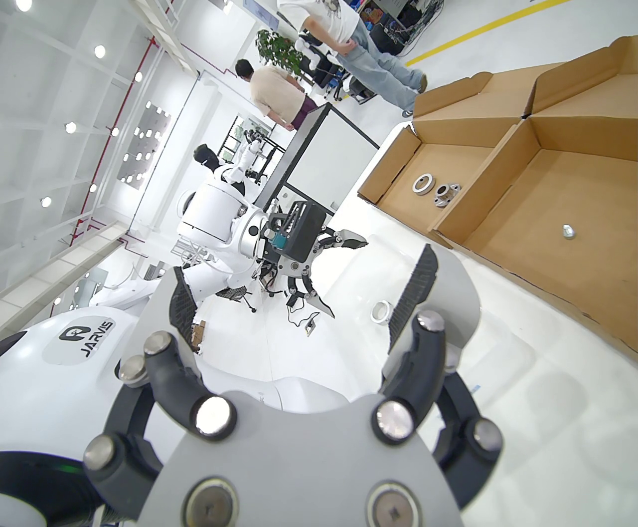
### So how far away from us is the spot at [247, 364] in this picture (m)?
2.797 m

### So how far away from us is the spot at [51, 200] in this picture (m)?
3.770 m

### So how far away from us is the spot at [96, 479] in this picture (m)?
0.051 m

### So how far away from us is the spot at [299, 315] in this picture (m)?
2.266 m

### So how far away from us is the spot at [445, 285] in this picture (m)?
0.082 m

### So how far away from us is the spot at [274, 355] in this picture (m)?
2.342 m

